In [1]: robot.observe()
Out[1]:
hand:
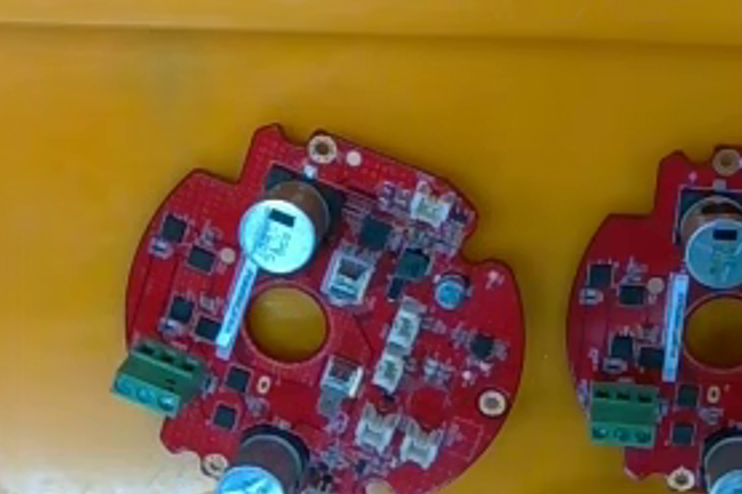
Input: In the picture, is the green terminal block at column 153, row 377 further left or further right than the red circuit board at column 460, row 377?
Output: left
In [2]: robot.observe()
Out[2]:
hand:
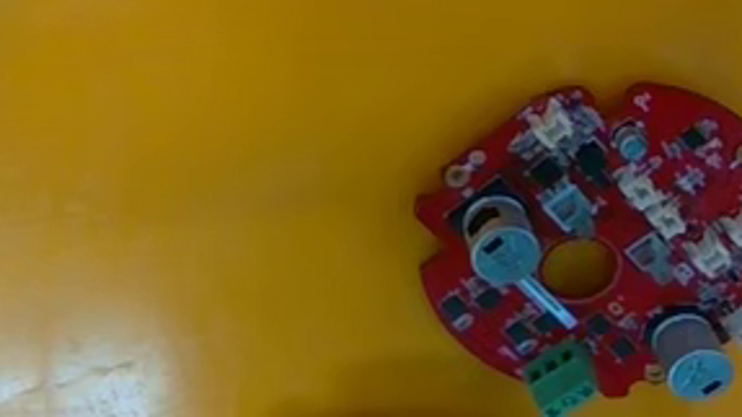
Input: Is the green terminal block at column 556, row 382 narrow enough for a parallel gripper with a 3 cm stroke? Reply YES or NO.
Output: YES
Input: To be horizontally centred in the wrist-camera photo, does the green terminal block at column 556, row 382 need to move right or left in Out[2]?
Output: left
